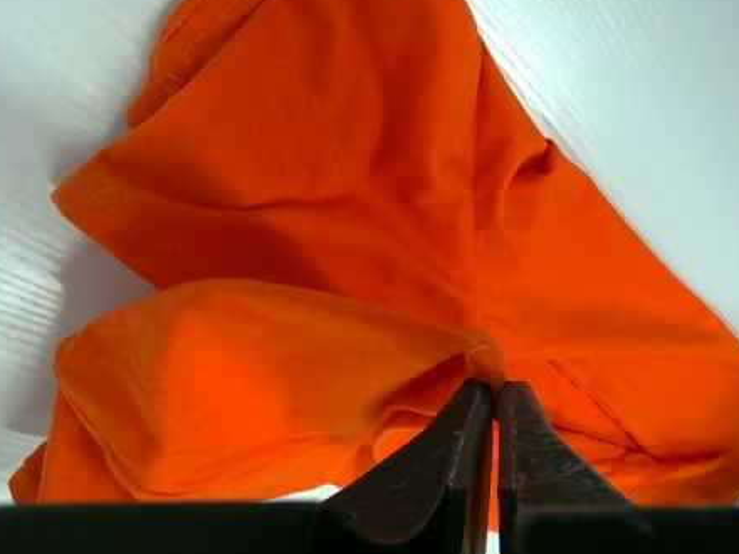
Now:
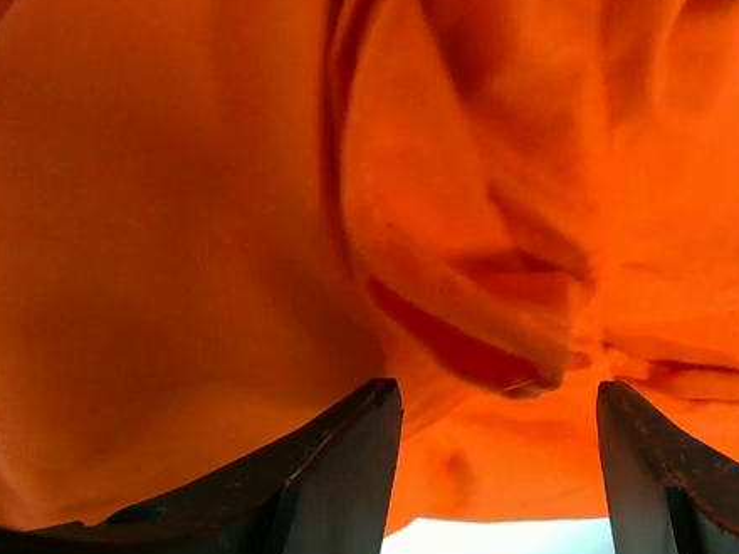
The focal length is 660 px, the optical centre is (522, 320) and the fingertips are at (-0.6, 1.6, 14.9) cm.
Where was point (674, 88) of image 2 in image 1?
[510, 216]
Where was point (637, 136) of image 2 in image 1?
[490, 239]
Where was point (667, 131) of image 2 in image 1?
[507, 239]
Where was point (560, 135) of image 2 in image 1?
[449, 233]
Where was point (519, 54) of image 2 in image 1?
[431, 188]
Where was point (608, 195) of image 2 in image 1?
[475, 271]
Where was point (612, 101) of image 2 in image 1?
[477, 218]
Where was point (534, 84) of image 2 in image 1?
[437, 203]
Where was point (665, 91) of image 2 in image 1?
[505, 217]
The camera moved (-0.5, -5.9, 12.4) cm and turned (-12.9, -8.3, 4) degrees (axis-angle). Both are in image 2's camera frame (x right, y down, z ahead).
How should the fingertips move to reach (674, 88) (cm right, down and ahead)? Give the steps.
Match in image 1: (510, 216)
Lens distortion: small
Corrected for the turn = (510, 216) rotated by (12.9, 8.3, -4) degrees = (595, 51)
Disparity in x = 595 − 674 = -79 px
Pixels from centre = 595 − 522 = 73 px
Depth = (focal length × move right − pixels from centre × move ahead) / disparity = (660 × (-0.5) − 73 × 12.4) / (-79) = (-330 − 905.2) / (-79) = -1235.2 / (-79) = 15.6 cm
Right of the camera = (x − centre x) × depth / focal length = (674 − 522) × 15.6 / 660 = 3.6 cm
Down from the camera = (y − centre y) × depth / focal length = (88 − 320) × 15.6 / 660 = -5.5 cm
From the fingertips = (right, down, depth) − fingertips = (3.6, -5.5, 15.6) − (-0.6, 1.6, 14.9) = (4.2, -7.1, 0.7) cm
Is that point where the fingertips would close? no
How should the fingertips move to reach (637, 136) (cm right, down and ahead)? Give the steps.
Match in image 1: (490, 239)
Lens distortion: small
Corrected for the turn = (490, 239) rotated by (12.9, 8.3, -4) degrees = (576, 80)
Disparity in x = 576 − 637 = -61 px
Pixels from centre = 576 − 522 = 54 px
Depth = (focal length × move right − pixels from centre × move ahead) / disparity = (660 × (-0.5) − 54 × 12.4) / (-61) = (-330 − 669.6) / (-61) = -999.6 / (-61) = 16.4 cm
Right of the camera = (x − centre x) × depth / focal length = (637 − 522) × 16.4 / 660 = 2.9 cm
Down from the camera = (y − centre y) × depth / focal length = (136 − 320) × 16.4 / 660 = -4.6 cm
From the fingertips = (right, down, depth) − fingertips = (2.9, -4.6, 16.4) − (-0.6, 1.6, 14.9) = (3.5, -6.2, 1.5) cm
Is that point where the fingertips would close? no
